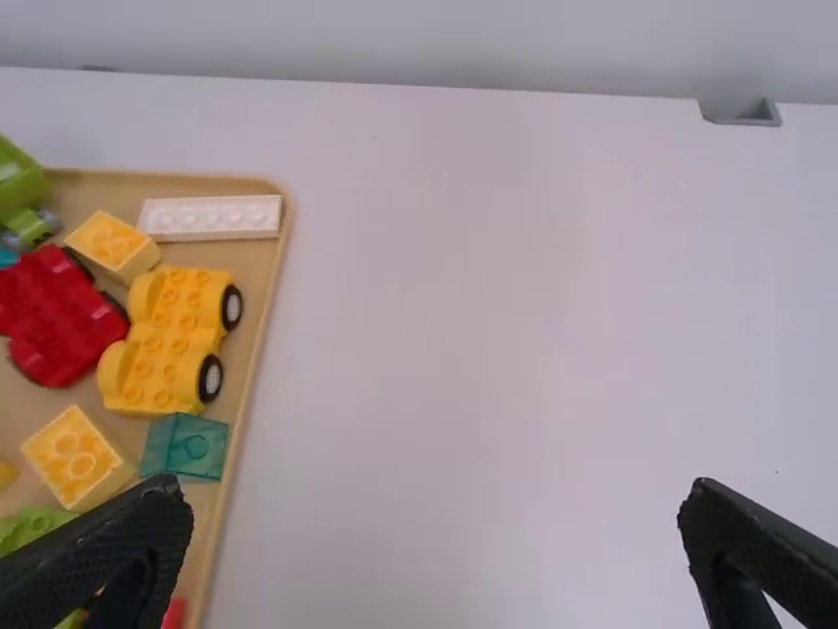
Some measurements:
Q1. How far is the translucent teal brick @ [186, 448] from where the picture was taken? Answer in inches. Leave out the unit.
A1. 11

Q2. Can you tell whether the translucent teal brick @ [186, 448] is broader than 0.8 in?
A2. Yes

